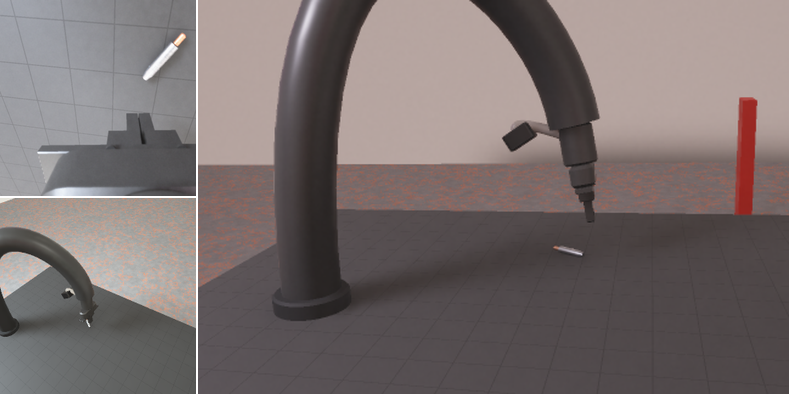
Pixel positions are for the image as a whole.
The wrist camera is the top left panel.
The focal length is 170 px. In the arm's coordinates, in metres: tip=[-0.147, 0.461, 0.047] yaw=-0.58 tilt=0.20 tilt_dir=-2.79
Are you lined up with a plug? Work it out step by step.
Plug: at (163, 57)
Spot straight below the gripper: (140, 86)
Offset right in the image ≈ 0.020 m
Offset up in the image ≈ 0.035 m
Image right, in the arm's axes = (cos(yaw), sin(yaw)) = (cos(-0.58), sin(-0.58)) = (0.836, -0.548)
Image up, in the arm's axes = (-sin(yaw), cos(yaw)) = (0.548, 0.836)
Move = offset right × image right + offset up × image up = 0.020 × (0.836, -0.548) + 0.035 × (0.548, 0.836) = (0.036, 0.018) m
New position = tip + move = (-0.147, 0.461) + (0.036, 0.018) = (-0.111, 0.479) m
Distance to move = √(0.036² + 0.018²) = 0.040 m
Lined up (within 0.02 m)? 0.040 ≥ 0.02, so no
